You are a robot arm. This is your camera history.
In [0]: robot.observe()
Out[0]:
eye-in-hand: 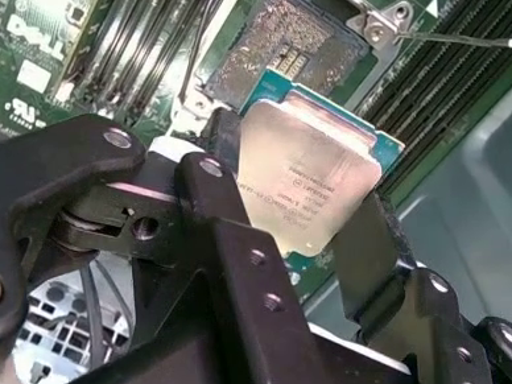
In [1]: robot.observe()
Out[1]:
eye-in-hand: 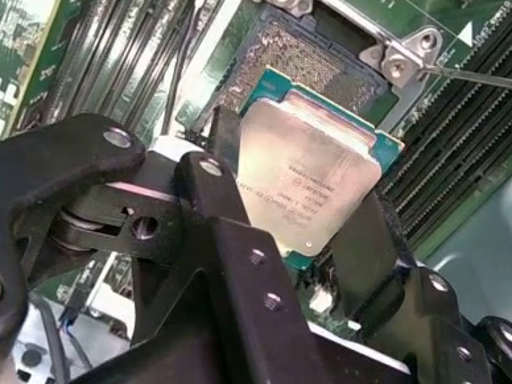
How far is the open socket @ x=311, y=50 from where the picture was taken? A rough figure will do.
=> 181 mm
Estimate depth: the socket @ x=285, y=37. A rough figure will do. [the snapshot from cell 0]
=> 229 mm
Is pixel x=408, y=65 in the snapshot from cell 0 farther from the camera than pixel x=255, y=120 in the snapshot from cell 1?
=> yes
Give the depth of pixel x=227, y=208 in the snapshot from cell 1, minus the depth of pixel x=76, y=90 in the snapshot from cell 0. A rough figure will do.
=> -133 mm
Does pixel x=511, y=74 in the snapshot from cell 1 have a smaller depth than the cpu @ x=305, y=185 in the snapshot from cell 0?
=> no
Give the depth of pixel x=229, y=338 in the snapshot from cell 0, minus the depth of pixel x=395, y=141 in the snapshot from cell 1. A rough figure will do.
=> -75 mm
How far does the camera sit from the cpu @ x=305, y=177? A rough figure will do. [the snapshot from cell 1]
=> 149 mm
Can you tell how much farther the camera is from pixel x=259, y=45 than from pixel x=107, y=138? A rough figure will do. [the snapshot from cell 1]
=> 77 mm
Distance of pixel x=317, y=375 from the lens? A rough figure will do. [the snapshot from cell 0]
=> 69 mm
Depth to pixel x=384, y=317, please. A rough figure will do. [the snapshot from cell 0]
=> 122 mm
